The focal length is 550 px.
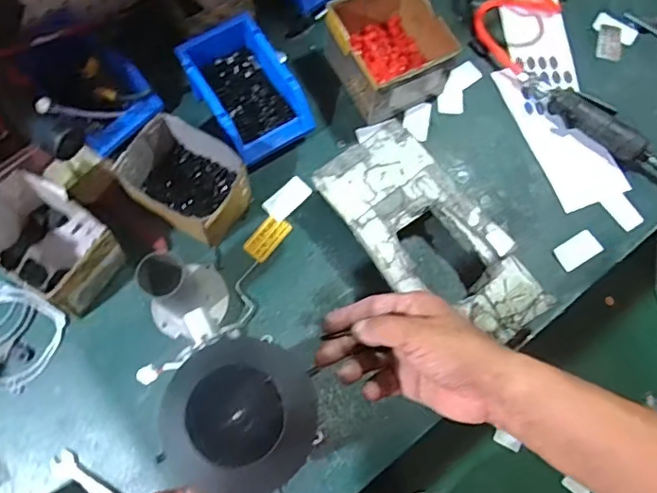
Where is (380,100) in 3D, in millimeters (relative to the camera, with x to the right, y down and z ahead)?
(71, -197, 746)

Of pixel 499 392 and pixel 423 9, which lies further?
pixel 423 9

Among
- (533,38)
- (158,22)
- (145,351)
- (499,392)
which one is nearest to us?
(499,392)

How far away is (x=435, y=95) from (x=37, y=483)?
72.4 centimetres

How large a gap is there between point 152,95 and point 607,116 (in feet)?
2.10

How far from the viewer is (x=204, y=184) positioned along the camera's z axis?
764 mm

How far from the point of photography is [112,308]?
70.9cm

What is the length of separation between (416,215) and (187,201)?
0.31m

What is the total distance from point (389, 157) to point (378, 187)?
4.6cm

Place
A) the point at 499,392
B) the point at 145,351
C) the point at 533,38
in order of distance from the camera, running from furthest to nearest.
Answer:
1. the point at 533,38
2. the point at 145,351
3. the point at 499,392

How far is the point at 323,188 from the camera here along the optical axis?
71.3 centimetres

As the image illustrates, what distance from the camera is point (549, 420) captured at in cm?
38.0

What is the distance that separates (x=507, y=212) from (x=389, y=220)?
0.631 feet

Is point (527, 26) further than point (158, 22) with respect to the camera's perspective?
Yes

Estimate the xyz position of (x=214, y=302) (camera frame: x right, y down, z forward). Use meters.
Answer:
(-0.144, 0.070, 0.701)

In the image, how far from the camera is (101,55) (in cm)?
76.0

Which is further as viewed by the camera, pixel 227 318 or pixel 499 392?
pixel 227 318

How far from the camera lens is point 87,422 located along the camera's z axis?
0.68 metres

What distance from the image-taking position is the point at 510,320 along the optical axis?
67.4 cm

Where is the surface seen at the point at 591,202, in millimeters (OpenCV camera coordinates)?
(380, -64, 794)

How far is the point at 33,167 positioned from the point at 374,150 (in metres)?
0.45

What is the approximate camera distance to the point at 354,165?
0.72 meters

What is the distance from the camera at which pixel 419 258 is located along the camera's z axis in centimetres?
75.6
